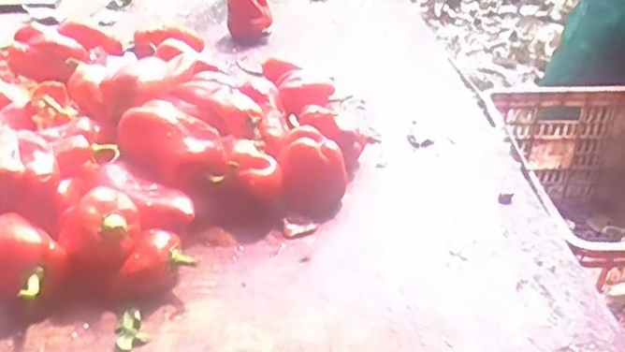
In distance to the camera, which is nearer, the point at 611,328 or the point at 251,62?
the point at 611,328

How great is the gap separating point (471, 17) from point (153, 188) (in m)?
2.002

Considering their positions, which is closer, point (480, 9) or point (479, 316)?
point (479, 316)

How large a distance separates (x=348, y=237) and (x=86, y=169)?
330 millimetres

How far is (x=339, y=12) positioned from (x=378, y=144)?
0.576m

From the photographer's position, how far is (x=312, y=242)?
0.737 metres

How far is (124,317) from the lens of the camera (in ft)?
2.030

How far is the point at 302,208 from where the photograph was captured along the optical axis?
75.5cm

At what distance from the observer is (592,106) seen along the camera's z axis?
1248mm

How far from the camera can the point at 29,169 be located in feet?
2.168

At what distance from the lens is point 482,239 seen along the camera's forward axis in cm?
72.2

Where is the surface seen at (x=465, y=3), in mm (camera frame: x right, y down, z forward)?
(632, -713, 2541)

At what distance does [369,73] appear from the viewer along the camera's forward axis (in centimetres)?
135.8

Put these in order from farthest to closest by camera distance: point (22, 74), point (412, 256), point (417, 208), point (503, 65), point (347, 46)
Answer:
1. point (503, 65)
2. point (347, 46)
3. point (22, 74)
4. point (417, 208)
5. point (412, 256)

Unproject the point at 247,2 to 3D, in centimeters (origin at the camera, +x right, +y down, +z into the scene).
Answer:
(-12.9, -34.5, 122.3)

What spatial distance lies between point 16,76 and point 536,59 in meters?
1.709

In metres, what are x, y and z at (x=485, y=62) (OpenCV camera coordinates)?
(0.609, -0.401, 2.171)

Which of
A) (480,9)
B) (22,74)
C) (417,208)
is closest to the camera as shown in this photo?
(417,208)

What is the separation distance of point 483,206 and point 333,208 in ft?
0.640

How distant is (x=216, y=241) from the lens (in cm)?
73.7

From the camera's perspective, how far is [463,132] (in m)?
0.977

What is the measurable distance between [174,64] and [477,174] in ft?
1.492
